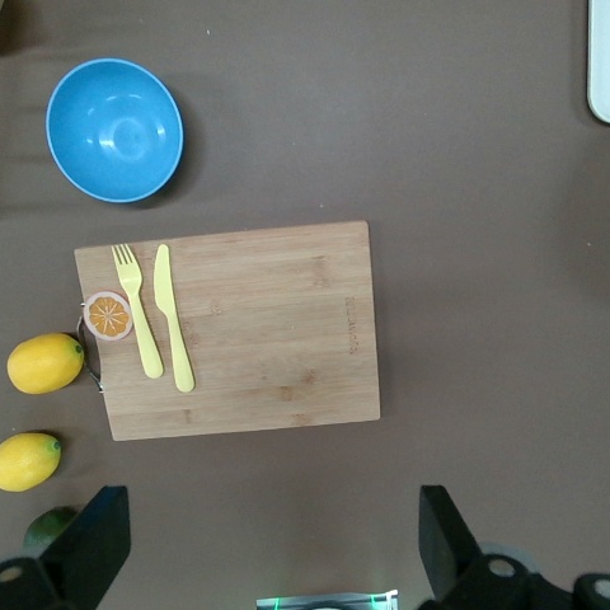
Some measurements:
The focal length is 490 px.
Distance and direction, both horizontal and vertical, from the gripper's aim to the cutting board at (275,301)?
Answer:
left: 26 millimetres; up: 37 millimetres
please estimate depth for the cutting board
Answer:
560 millimetres
